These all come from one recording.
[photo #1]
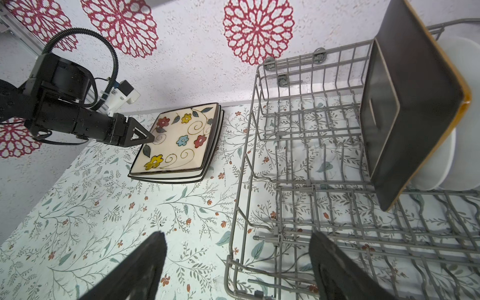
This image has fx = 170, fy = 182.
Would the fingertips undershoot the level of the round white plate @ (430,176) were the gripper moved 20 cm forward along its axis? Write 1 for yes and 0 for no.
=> 0
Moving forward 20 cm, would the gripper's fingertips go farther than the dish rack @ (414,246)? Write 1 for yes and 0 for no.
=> 1
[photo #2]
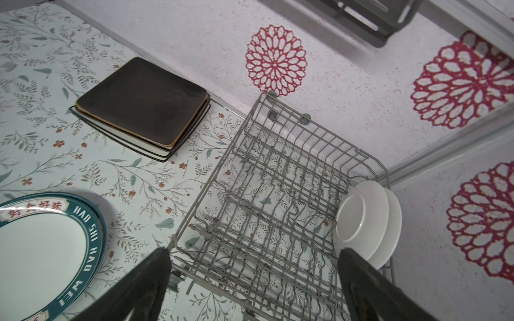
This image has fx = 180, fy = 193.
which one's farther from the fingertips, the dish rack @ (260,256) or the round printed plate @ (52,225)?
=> round printed plate
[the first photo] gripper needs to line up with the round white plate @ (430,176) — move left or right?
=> right
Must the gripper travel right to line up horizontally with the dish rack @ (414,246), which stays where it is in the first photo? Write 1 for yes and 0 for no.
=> 1
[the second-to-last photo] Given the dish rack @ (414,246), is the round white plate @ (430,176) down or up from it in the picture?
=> up
